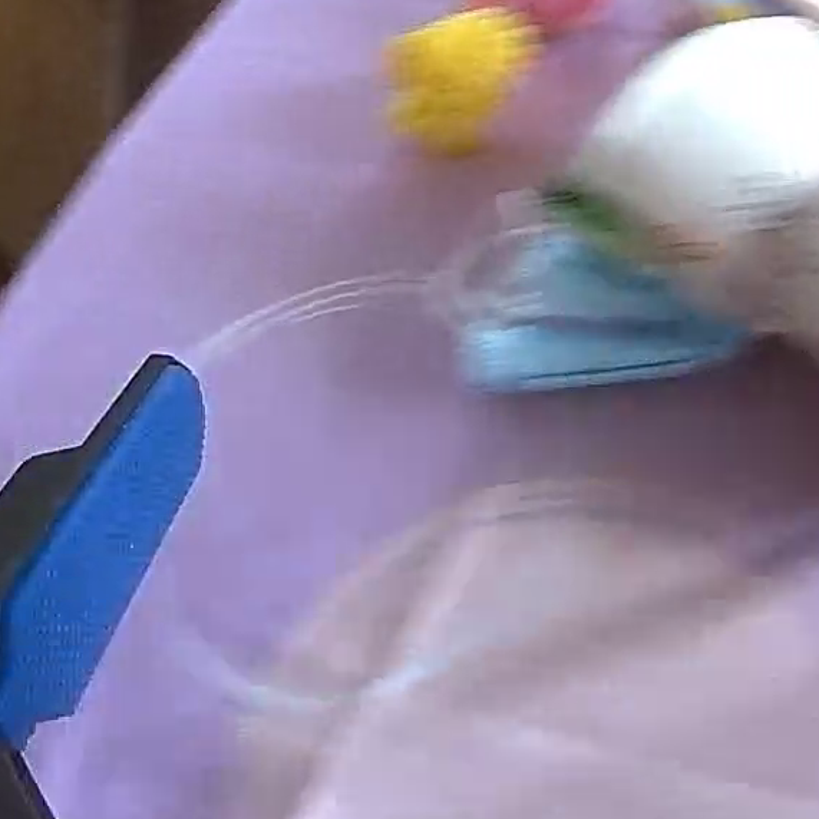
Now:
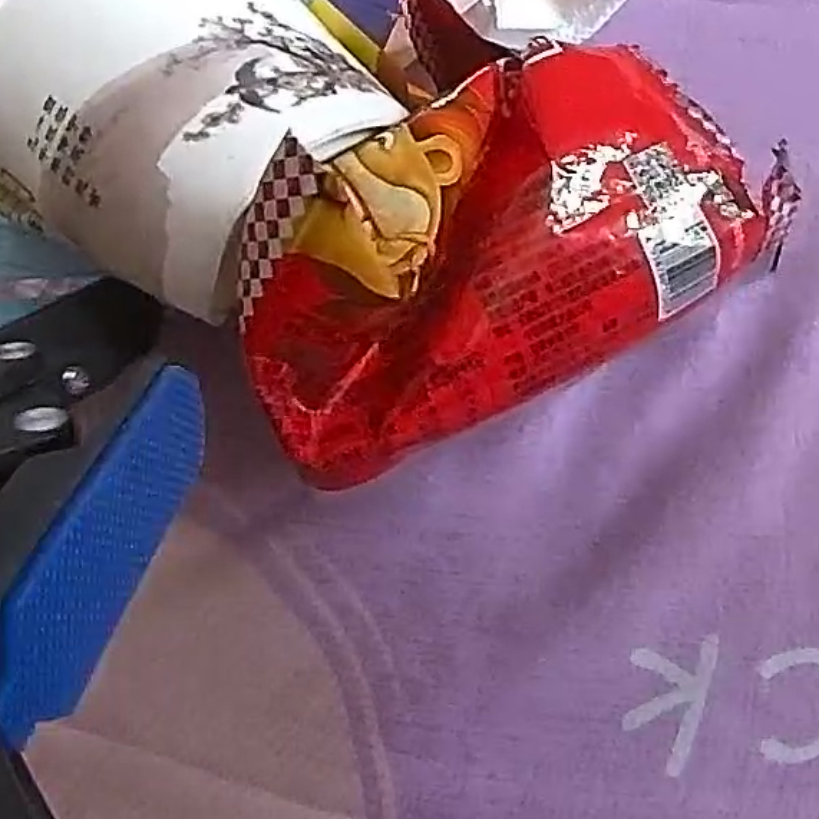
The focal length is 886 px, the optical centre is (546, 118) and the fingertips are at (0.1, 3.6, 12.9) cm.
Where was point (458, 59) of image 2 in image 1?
out of view
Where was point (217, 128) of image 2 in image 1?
out of view
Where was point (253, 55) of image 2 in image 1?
out of view
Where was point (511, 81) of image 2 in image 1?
out of view
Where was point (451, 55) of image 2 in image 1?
out of view
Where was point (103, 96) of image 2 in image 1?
[808, 187]
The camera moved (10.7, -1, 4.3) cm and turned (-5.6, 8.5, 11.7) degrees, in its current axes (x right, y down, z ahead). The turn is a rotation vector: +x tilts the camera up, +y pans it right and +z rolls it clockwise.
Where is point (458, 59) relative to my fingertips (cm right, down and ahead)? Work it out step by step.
Same point in image 1: out of view, so can't triangulate
Depth ≈ 17.1 cm
Right of the camera = (x - centre x) · depth / focal length = (458 - 546) · 17.1 / 886 = -1.7 cm
Down from the camera = (y - centre y) · depth / focal length = (59 - 118) · 17.1 / 886 = -1.1 cm
From the fingertips = (right, down, depth) - fingertips = (-1.7, -1.1, 17.1) - (0.1, 3.6, 12.9) = (-1.8, -4.7, 4.2) cm
Between the fingers? no
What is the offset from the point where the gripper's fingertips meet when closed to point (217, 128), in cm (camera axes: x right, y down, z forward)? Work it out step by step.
Same point in image 1: out of view, so can't triangulate
Depth ≈ 14.0 cm
Right of the camera ≈ -5.5 cm
Down from the camera ≈ 0.2 cm
From the fingertips = (right, down, depth) - fingertips = (-5.5, 0.2, 14.0) - (0.1, 3.6, 12.9) = (-5.6, -3.4, 1.1) cm
Between the fingers? no
